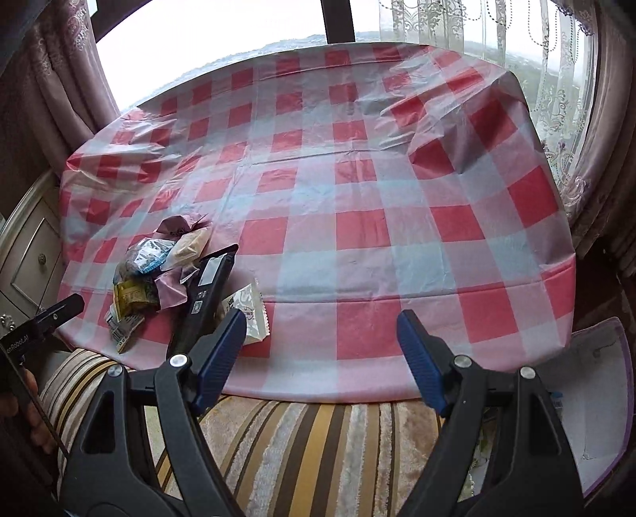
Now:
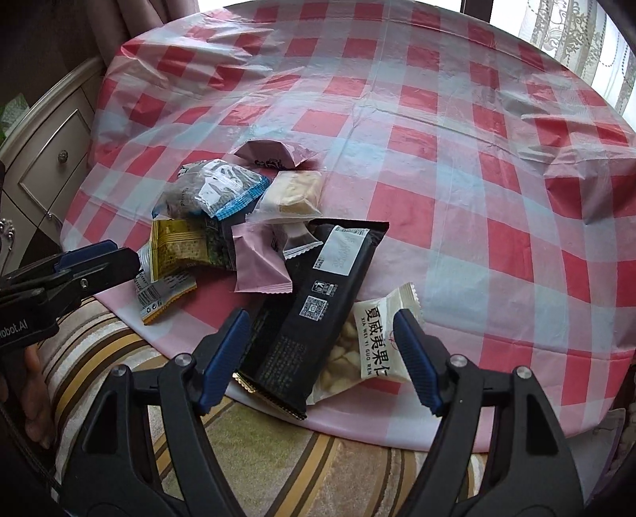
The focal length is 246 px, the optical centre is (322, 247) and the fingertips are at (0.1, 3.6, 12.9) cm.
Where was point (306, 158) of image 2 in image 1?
[197, 221]
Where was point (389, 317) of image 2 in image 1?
[241, 302]
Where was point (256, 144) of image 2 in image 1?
[167, 220]
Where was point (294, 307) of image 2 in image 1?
[189, 311]
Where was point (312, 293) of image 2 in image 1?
[196, 299]
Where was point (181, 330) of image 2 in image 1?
[143, 350]
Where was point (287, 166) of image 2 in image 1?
[187, 230]
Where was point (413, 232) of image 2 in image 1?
[269, 245]
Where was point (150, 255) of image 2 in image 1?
[115, 307]
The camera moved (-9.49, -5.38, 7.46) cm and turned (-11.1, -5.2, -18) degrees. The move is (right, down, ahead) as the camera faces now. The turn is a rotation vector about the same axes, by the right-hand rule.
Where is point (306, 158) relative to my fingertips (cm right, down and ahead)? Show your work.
In image 1: (197, 221)
Lens distortion: too large to triangulate
Depth by eye ≈ 21.8 cm
Right of the camera ≈ -1.4 cm
Down from the camera ≈ -8.3 cm
From the fingertips = (right, down, depth) − fingertips = (-1.4, -8.3, 21.8) − (0.1, 3.6, 12.9) = (-1.5, -11.9, 8.9) cm
Between the fingers? no
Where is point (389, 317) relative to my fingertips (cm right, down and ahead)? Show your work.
In image 1: (241, 302)
Lens distortion: too large to triangulate
Depth by eye ≈ 13.2 cm
Right of the camera ≈ 3.8 cm
Down from the camera ≈ 4.0 cm
From the fingertips = (right, down, depth) − fingertips = (3.8, 4.0, 13.2) − (0.1, 3.6, 12.9) = (3.7, 0.4, 0.3) cm
Between the fingers? maybe
